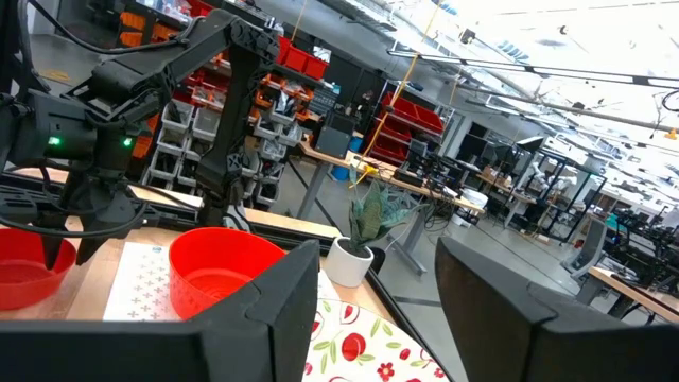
Input: Checking: how far is the spot at <507, 194> from the spot at <449, 73>?
A) 3.7 feet
B) 7.1 feet
C) 13.9 feet
Output: B) 7.1 feet
Input: What's the distance to the spot at <204, 278> from the camera position?
A) 1.1 feet
B) 0.6 feet
C) 0.3 feet
Output: A) 1.1 feet
Input: Judging from the image, how far is the spot at <393, 279> from the spot at <159, 123>?
A) 12.0 feet
B) 7.0 feet
Output: B) 7.0 feet
